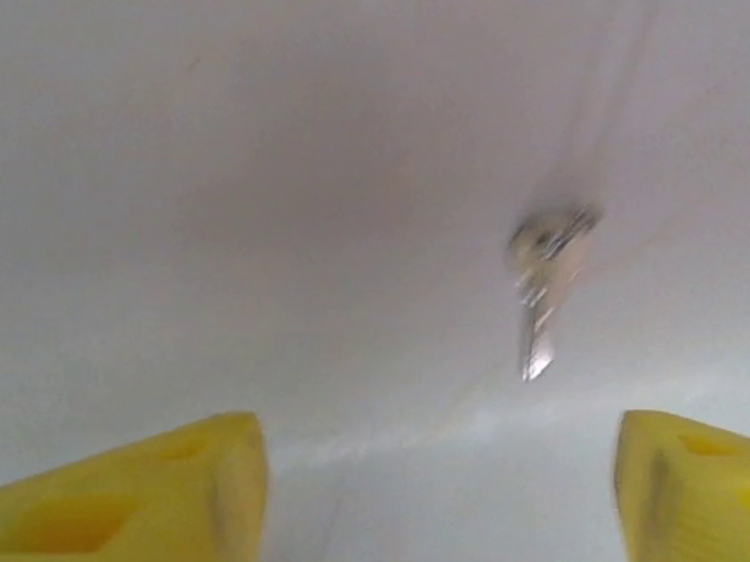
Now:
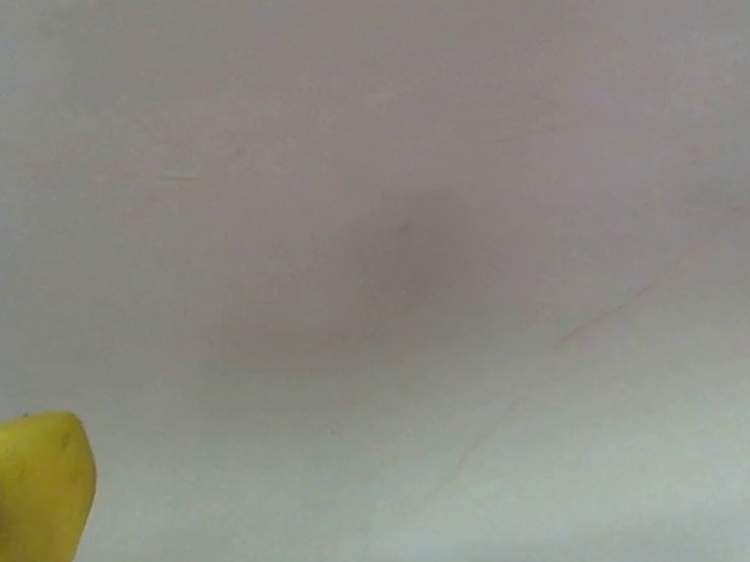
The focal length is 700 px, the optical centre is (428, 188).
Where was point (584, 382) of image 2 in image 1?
[583, 338]
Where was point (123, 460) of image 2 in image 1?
[65, 426]
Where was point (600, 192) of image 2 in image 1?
[622, 135]
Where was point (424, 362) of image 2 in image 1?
[415, 318]
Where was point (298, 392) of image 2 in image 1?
[272, 351]
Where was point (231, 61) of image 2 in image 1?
out of view
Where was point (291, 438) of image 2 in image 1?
[263, 400]
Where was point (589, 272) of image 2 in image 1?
[601, 223]
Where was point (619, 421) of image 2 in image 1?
[614, 376]
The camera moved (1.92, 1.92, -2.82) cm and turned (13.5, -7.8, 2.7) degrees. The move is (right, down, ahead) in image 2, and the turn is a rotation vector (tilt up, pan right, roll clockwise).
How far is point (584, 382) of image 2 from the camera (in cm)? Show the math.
Same point in image 1: (583, 338)
Lens distortion: small
Corrected for the turn = (583, 338) rotated by (-13.5, 7.8, -2.7) degrees = (717, 524)
Shift in y = 524 − 382 = 142 px
Pixels from centre = 524 − 188 = 336 px
Depth = (focal length × move down − pixels from centre × move ahead) ÷ shift = (700 × 1.92 − 336 × (-2.82)) ÷ 142 = (1344 − (-947.52)) ÷ 142 = 2291.52 ÷ 142 = 16.1 cm
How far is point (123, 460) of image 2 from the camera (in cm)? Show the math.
Same point in image 1: (65, 426)
Lens distortion: small
Corrected for the turn = (65, 426) rotated by (-13.5, 7.8, -2.7) degrees = (161, 624)
Shift in y = 624 − 460 = 164 px
Pixels from centre = 624 − 188 = 436 px
Depth = (focal length × move down − pixels from centre × move ahead) ÷ shift = (700 × 1.92 − 436 × (-2.82)) ÷ 164 = (1344 − (-1229.52)) ÷ 164 = 2573.52 ÷ 164 = 15.7 cm
